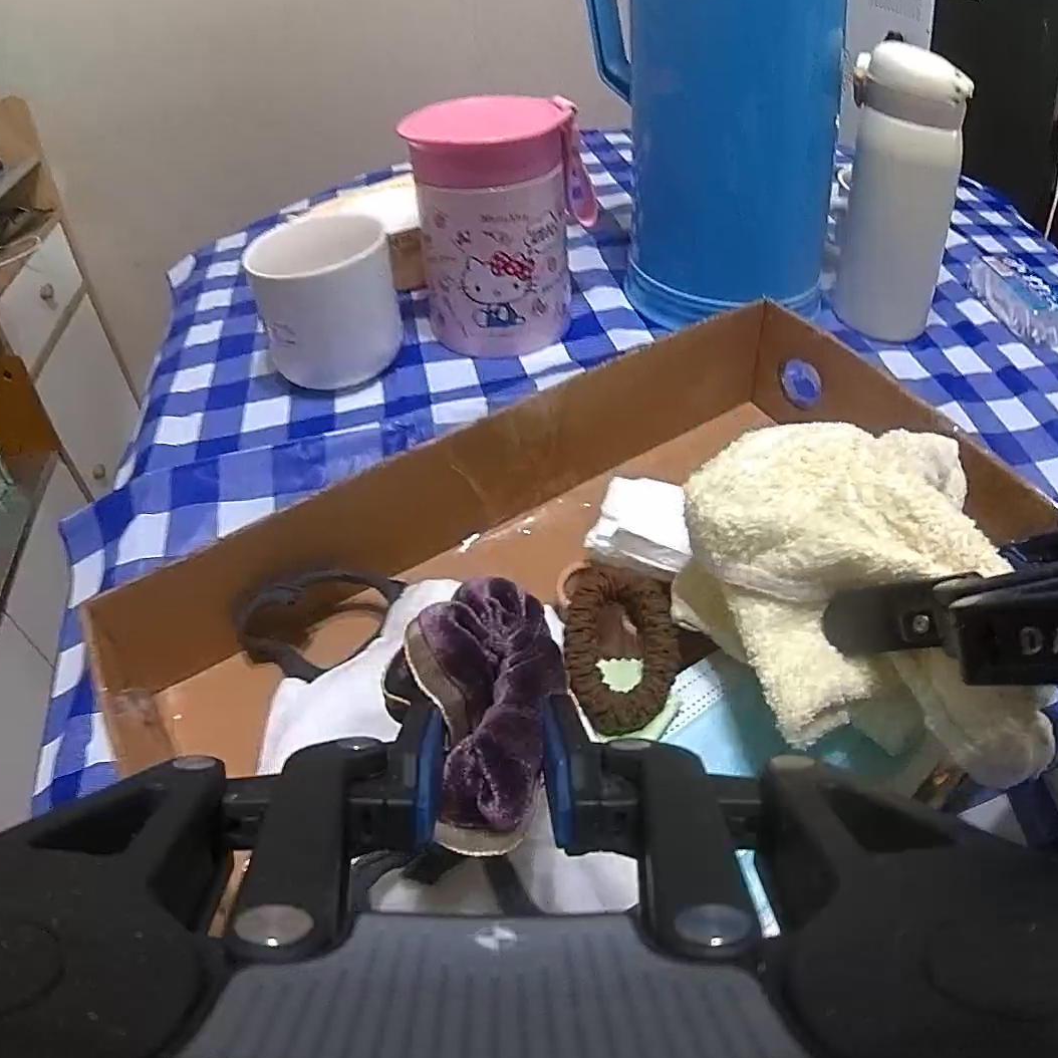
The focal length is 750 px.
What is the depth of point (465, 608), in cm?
16.5
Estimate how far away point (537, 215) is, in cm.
37.9
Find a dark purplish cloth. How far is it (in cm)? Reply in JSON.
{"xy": [484, 654], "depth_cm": 15.9}
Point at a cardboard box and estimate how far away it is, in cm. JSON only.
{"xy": [501, 496], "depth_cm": 32.7}
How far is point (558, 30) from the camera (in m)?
0.919
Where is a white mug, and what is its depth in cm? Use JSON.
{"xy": [322, 274], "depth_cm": 36.5}
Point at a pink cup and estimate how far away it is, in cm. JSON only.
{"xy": [501, 179], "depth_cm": 35.7}
